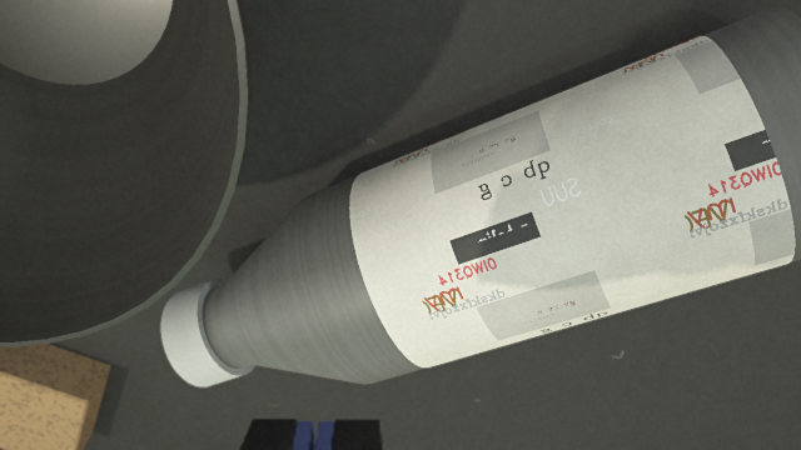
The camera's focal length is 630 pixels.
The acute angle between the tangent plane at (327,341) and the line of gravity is 82 deg.
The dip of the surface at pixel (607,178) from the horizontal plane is 39 deg.
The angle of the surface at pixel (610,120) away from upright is 23 deg.
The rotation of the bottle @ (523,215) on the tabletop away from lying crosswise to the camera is 26 deg.
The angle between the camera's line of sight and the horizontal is 56 deg.
